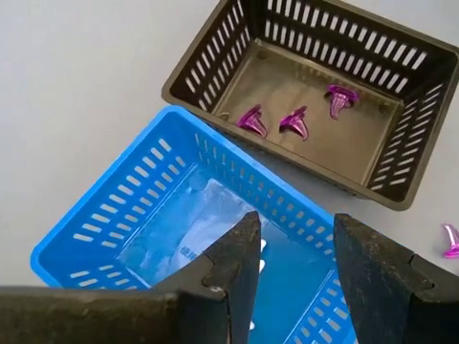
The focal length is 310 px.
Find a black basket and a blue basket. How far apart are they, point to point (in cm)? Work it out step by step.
Black basket: pixel (237, 56), depth: about 23.8 cm
Blue basket: pixel (114, 229), depth: about 19.6 cm
Gap across the image: about 14.7 cm
Depth gap = 23.8 - 19.6 = 4.2 cm
Distance = sqrt(gap across the image^2 + depth gap^2) = sqrt(14.7^2 + 4.2^2) = 15.3 cm
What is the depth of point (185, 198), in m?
0.220
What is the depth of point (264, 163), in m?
0.228
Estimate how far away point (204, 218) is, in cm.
21.6
